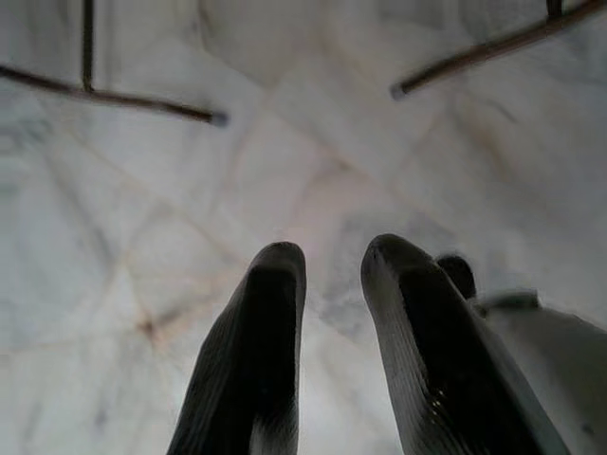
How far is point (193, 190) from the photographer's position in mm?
776

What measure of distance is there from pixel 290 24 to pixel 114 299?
0.668 meters

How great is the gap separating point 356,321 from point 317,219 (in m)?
0.189

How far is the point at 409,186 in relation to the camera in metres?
0.661

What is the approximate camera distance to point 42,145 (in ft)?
2.857

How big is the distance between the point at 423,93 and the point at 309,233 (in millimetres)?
312

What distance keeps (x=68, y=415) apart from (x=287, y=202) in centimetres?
65.6

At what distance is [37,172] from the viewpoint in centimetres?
87.1

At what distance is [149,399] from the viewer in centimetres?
77.9

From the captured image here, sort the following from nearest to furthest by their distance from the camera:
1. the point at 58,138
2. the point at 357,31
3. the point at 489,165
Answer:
the point at 489,165 → the point at 357,31 → the point at 58,138

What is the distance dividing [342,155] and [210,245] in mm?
302

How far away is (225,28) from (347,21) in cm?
25.2

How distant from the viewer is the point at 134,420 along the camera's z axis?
788mm

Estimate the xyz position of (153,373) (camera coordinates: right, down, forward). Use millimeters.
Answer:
(-303, 290, 777)

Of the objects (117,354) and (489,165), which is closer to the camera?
(489,165)

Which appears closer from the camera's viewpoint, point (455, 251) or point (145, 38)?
point (455, 251)

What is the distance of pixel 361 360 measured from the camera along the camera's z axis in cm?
67.0

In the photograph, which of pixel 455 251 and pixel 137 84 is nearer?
pixel 455 251

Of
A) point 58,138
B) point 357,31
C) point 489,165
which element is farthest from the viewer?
point 58,138

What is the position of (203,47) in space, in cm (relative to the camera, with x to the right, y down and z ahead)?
(-21.3, -37.3, 81.4)

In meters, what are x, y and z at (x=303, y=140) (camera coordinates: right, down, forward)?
(-0.004, -0.159, 0.722)

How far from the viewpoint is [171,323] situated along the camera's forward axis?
0.769m

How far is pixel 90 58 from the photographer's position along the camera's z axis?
706 millimetres
